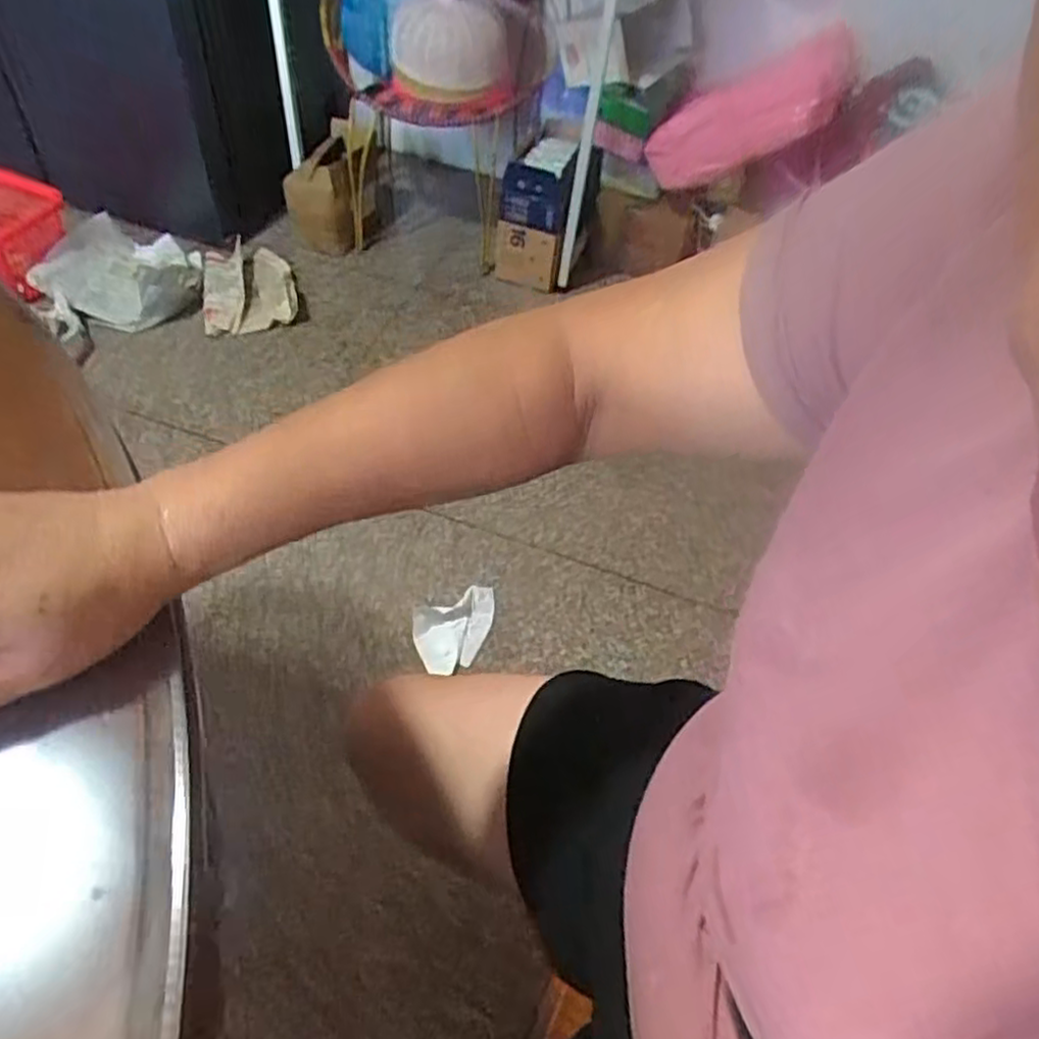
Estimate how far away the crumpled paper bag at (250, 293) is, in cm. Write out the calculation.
Endpoints: (238, 237), (238, 335)
True size ≈ 22.0 cm
Apparent size = 335 - 237 = 98 px
Focal length ≈ 750 px
Depth = focal length · true size / apparent size = 750 · 22.0 / 98 = 168.4 cm
